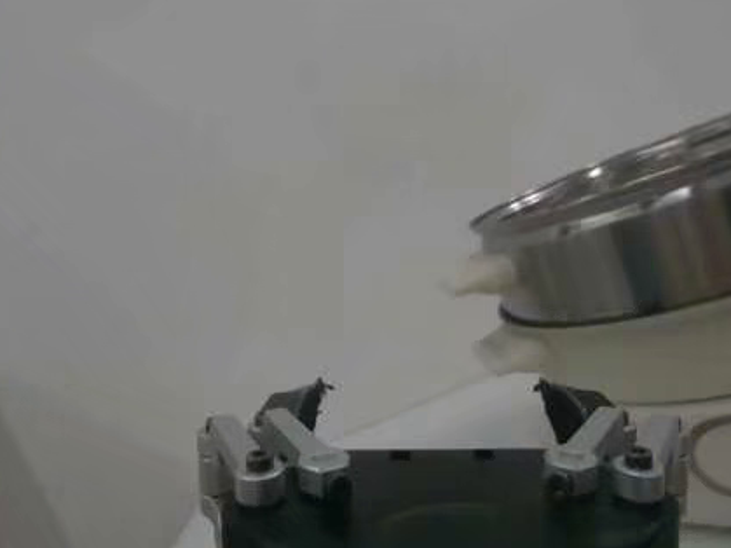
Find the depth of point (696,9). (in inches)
Its depth is about 26.7 in.

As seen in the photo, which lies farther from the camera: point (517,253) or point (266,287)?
It's point (266,287).

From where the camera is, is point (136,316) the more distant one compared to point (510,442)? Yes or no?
Yes

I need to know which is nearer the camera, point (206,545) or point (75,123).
Point (206,545), it seems.

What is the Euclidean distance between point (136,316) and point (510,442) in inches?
Best guess: 19.1 in.

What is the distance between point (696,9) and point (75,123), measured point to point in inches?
About 30.7 in, straight-line.

